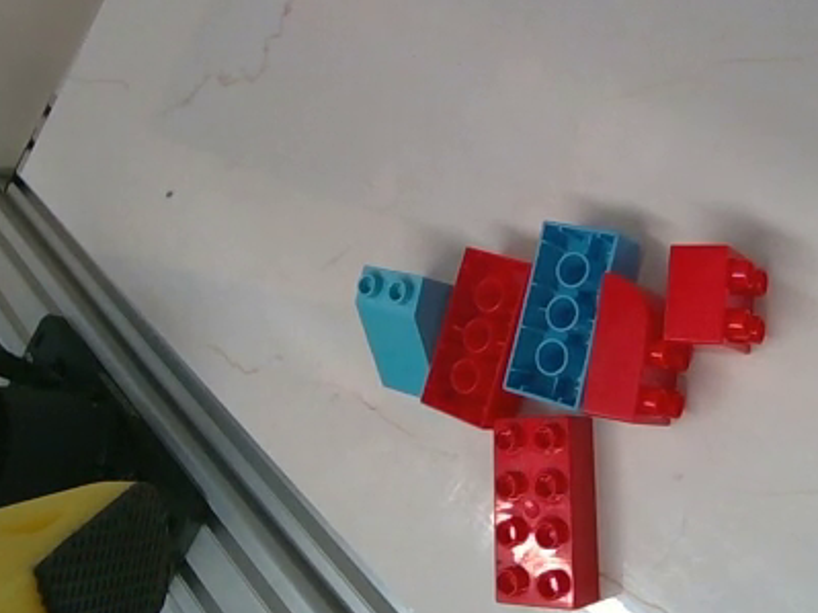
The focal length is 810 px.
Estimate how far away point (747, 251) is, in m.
0.278
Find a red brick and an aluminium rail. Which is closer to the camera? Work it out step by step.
Red brick: at (546, 511), depth ≈ 27.9 cm
Aluminium rail: at (247, 568), depth ≈ 37.9 cm
Compare the depths: 27.9 < 37.9
Closer: red brick
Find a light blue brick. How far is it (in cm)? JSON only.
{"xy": [566, 314], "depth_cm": 29.4}
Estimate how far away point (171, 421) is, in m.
0.430
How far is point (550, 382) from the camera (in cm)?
29.3
